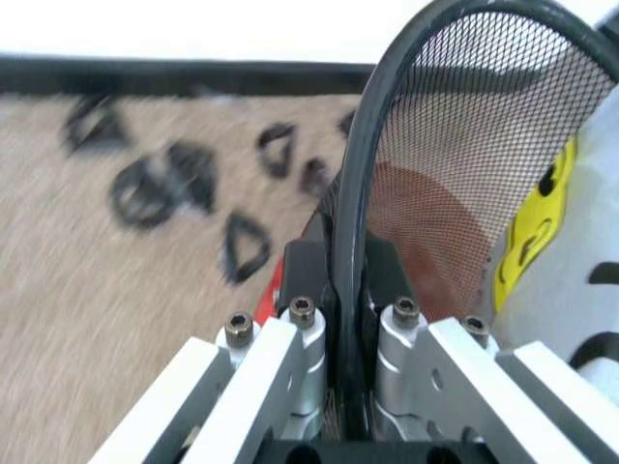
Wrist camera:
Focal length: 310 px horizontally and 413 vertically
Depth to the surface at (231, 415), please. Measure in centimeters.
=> 6.1 centimeters.
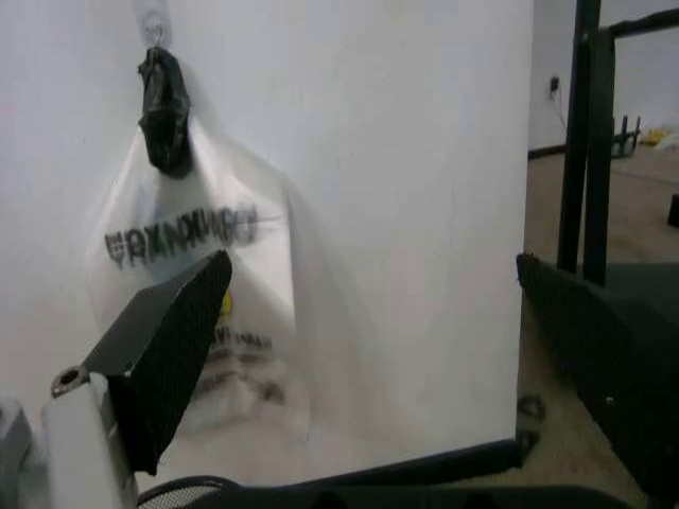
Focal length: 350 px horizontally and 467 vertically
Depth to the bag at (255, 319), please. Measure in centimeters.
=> 48.2 centimeters.
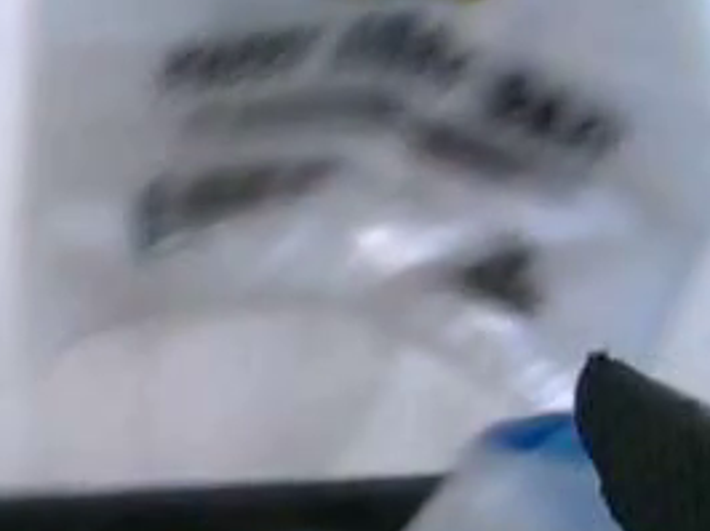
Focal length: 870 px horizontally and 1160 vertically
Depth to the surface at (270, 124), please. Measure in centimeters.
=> 40.8 centimeters.
